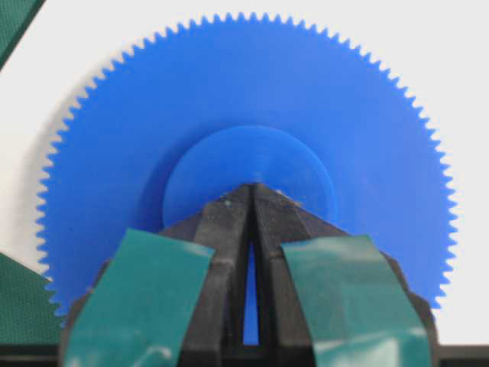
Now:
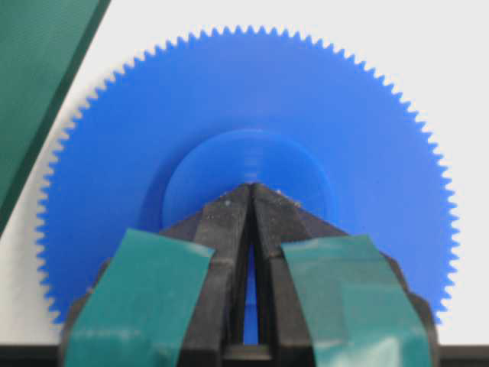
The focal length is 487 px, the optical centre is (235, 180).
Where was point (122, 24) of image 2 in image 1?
out of view
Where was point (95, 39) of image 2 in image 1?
out of view
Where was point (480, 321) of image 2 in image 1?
out of view
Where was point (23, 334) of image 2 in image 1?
out of view
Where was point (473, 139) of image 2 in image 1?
out of view
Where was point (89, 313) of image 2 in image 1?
on the gripper
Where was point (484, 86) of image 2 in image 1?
out of view
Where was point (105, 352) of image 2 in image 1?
on the gripper
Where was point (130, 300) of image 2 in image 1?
on the gripper
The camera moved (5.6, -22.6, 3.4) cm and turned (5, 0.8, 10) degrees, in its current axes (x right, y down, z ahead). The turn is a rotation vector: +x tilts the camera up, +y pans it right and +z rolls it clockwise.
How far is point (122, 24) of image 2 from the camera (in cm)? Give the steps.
Same point in image 1: out of view, so can't triangulate
Depth by eye ≈ 16.0 cm
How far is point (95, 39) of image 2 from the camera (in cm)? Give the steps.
Same point in image 1: out of view, so can't triangulate
Depth by eye ≈ 15.9 cm
